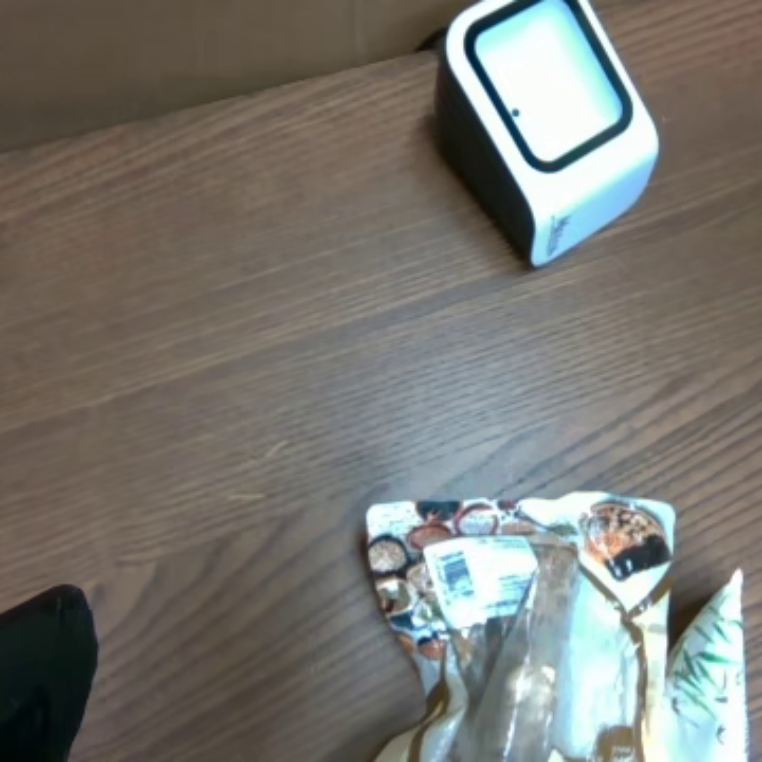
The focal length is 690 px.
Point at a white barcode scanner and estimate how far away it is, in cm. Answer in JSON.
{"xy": [545, 125], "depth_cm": 35.0}
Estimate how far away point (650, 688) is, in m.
0.066
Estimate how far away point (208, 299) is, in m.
0.384
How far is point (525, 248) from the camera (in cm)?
39.0
